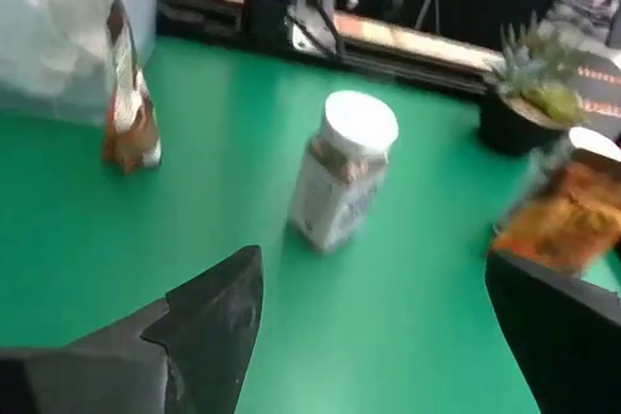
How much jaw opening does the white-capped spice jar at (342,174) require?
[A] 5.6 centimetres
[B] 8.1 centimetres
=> A
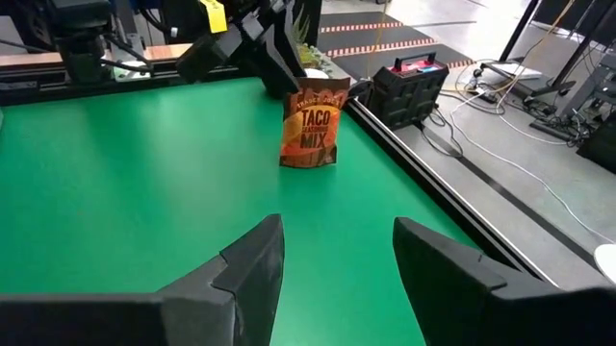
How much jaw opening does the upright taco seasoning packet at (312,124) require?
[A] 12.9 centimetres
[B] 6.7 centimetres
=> B
